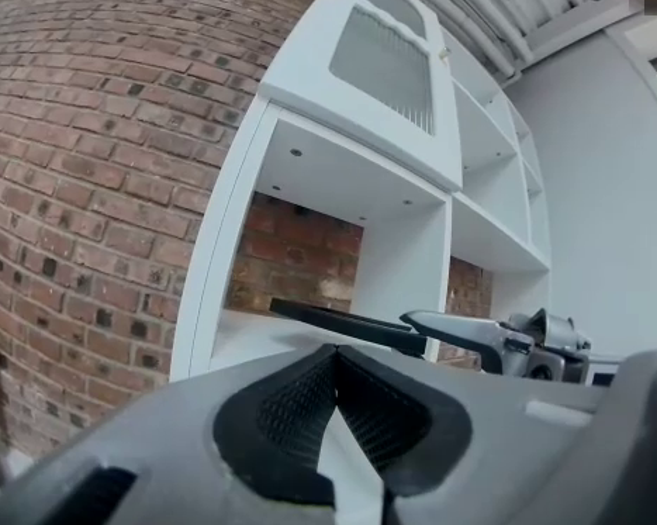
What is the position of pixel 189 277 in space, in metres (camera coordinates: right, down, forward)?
(-0.107, 0.014, 0.149)

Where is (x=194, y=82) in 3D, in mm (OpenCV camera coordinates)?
(-354, -457, 386)

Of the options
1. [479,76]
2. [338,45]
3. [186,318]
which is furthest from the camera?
[479,76]

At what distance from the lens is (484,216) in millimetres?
327

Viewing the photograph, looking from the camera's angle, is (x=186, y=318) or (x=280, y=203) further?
(x=280, y=203)

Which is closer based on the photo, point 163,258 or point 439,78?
point 439,78

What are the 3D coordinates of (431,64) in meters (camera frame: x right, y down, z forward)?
(0.196, -0.376, 0.279)

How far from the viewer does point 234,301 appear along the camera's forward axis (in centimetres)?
43.7

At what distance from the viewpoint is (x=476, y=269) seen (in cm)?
81.4

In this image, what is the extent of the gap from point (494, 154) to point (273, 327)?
778mm

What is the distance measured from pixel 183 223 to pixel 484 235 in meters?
0.663

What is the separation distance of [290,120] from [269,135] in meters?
0.031

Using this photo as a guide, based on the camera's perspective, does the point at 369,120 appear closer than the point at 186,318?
No

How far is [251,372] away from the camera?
8.0cm

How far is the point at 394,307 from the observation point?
33.7 centimetres

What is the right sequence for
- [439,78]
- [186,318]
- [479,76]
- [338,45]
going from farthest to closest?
[479,76] > [439,78] > [338,45] > [186,318]

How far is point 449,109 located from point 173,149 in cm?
57.2

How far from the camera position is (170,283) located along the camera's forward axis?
38.5 centimetres

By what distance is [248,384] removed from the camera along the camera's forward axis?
71 millimetres

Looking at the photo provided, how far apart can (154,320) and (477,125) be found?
916 millimetres

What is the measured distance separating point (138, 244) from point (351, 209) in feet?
1.454

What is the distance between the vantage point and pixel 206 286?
154 millimetres

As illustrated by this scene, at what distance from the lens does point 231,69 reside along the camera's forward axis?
16.62 inches
